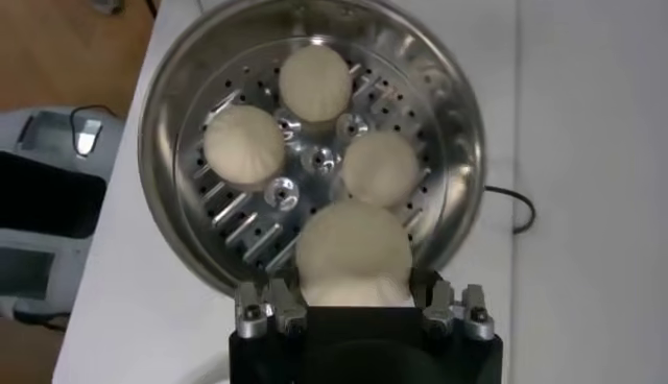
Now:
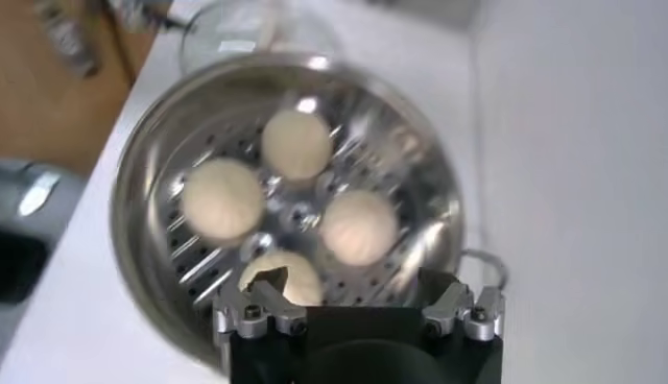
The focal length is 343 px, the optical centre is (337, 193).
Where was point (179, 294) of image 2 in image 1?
[210, 237]
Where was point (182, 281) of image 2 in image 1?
[212, 224]
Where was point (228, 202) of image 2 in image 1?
[248, 150]
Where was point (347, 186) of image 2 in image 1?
[367, 127]
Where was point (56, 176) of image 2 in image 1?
[99, 123]
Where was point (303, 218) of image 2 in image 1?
[324, 161]
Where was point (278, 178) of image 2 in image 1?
[297, 122]
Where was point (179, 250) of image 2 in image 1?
[206, 197]
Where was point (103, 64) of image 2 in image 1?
[126, 1]
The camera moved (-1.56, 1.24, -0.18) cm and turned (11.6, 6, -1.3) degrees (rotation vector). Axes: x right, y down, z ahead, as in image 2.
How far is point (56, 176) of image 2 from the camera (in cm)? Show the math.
Same point in image 1: (99, 123)
Lens distortion: small
With the camera's turn undone = (99, 123) rotated by (-11.6, -6, 1.3) degrees = (49, 185)
Shift in y = 185 − 176 = 9 px, too small to triangulate
Depth ≈ 95.0 cm
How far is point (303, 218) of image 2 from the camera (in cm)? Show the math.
Same point in image 1: (324, 161)
Lens distortion: small
With the camera's turn undone = (324, 161) rotated by (-11.6, -6, 1.3) degrees = (288, 230)
Shift in x = 288 − 303 = -15 px
Pixels from centre = 288 − 337 = -49 px
Depth = (focal length × move right − pixels from centre × move ahead) ÷ shift = (343 × (-1.56) − (-49) × (-0.18)) ÷ (-15) = (-535.08 − 8.82) ÷ (-15) = -543.9 ÷ (-15) = 36.3 cm
